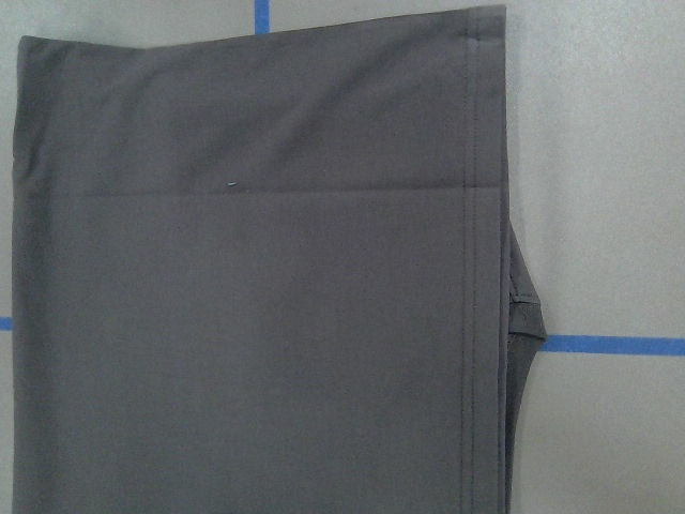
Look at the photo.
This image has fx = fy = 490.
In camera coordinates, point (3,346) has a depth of 36.0 centimeters.
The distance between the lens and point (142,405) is 33.4 centimeters.
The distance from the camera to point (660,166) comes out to 26.9 centimeters.
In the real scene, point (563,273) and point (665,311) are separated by 5.6 centimeters, point to point.
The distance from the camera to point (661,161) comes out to 26.9 centimeters.
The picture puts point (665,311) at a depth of 26.8 centimeters.
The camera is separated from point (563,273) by 27.9 centimeters.
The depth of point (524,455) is 28.4 centimeters.
